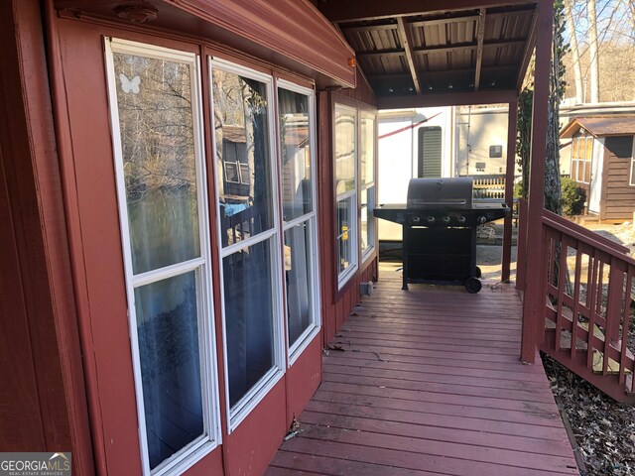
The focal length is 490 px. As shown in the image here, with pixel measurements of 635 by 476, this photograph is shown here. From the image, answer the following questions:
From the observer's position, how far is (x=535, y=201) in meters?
3.41

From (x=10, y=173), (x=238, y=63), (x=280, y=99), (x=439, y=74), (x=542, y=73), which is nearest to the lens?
(x=10, y=173)

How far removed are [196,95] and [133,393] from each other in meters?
1.00

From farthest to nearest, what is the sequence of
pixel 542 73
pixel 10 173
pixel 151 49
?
pixel 542 73
pixel 151 49
pixel 10 173

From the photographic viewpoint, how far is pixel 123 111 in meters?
1.42

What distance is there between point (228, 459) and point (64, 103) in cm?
148

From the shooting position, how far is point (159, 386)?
1.65 metres

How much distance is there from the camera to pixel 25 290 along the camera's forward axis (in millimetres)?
1225

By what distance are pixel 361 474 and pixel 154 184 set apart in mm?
1700

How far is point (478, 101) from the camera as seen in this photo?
541 centimetres

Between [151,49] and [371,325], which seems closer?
[151,49]

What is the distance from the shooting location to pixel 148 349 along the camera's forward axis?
5.20 feet

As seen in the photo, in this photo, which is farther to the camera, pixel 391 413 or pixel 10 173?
pixel 391 413

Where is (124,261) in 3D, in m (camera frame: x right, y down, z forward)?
(-0.55, 0.07, 1.40)

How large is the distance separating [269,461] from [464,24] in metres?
3.61

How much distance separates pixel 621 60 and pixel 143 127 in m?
23.0

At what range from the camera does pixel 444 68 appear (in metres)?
5.11

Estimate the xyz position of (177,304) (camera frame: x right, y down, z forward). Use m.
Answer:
(-0.49, 0.23, 1.71)

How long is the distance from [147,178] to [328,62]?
1573 millimetres

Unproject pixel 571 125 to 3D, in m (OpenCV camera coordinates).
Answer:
(7.60, -3.38, 14.75)

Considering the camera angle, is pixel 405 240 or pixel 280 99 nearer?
pixel 280 99

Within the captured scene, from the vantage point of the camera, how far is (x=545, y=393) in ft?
10.3

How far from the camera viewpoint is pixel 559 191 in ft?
17.9
